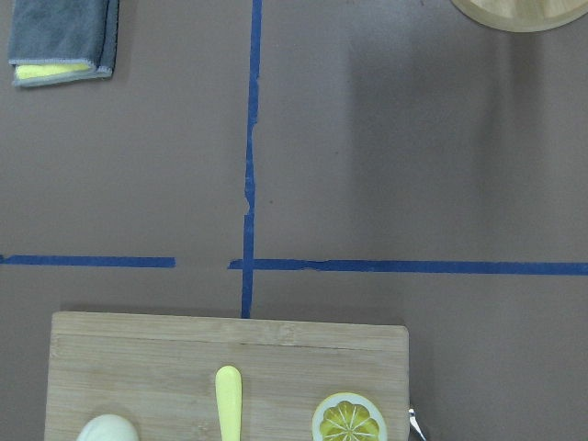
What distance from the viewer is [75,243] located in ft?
1.402

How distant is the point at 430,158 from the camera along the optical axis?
1.204 feet

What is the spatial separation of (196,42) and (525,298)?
379 mm

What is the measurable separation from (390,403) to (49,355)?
0.331 meters

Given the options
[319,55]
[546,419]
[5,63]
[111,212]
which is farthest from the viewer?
[5,63]

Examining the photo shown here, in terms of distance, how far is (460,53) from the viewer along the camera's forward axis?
0.371 meters

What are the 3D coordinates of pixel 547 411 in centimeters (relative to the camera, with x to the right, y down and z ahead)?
(19.7, 15.1, 33.1)

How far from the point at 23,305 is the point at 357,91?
395 millimetres

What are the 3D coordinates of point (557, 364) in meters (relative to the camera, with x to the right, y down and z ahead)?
(0.206, 0.114, 0.333)

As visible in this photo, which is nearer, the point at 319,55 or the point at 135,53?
the point at 319,55

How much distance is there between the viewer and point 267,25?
1.341 feet

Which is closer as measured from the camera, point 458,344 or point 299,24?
point 458,344

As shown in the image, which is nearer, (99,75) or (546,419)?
(546,419)

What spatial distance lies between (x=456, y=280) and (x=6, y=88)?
1.643ft

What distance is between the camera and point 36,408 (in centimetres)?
41.8

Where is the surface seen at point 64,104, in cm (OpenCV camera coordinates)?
(-24.2, -12.1, 44.5)

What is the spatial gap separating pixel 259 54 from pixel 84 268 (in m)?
0.272

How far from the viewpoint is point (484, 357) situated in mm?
344

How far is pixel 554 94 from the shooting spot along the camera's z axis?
0.352 meters

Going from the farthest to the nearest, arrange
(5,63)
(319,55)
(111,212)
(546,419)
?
(5,63) > (111,212) > (319,55) > (546,419)

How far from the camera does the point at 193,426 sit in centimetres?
36.9

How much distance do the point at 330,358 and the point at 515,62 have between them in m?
0.296

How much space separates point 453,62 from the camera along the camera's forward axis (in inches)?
14.61
